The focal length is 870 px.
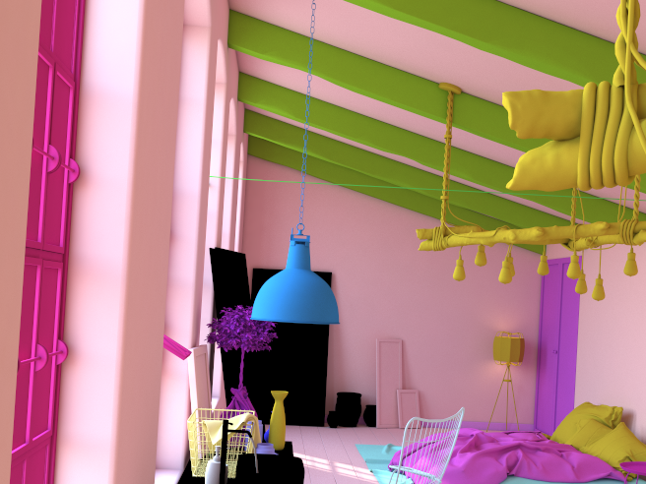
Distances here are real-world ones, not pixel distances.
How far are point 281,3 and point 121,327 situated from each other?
422cm

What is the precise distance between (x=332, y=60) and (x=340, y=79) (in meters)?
0.16

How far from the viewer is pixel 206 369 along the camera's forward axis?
18.9 ft

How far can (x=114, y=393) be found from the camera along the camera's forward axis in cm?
294

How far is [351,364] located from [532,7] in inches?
326

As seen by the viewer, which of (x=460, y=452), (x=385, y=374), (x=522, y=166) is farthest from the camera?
(x=385, y=374)

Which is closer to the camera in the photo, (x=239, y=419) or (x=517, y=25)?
(x=239, y=419)

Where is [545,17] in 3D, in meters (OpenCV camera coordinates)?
(1.33, -1.34, 5.24)

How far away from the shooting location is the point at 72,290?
296 centimetres

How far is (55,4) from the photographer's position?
2.69 meters

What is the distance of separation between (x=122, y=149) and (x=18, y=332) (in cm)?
137

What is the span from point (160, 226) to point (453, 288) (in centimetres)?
960

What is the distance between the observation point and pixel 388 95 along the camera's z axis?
7.21 meters

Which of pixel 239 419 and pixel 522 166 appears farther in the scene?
pixel 239 419

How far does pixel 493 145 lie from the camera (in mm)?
8635

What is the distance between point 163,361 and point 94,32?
2904 millimetres

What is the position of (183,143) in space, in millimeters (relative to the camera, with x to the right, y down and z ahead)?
(-880, -624, 5600)

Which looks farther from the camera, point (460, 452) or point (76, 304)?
point (460, 452)

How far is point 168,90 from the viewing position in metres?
3.74

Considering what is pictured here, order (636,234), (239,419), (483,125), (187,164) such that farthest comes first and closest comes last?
1. (483,125)
2. (636,234)
3. (187,164)
4. (239,419)

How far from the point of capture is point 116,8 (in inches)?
119

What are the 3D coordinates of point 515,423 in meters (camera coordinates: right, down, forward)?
(2.87, 2.71, 12.84)

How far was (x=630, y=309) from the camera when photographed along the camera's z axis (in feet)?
31.6
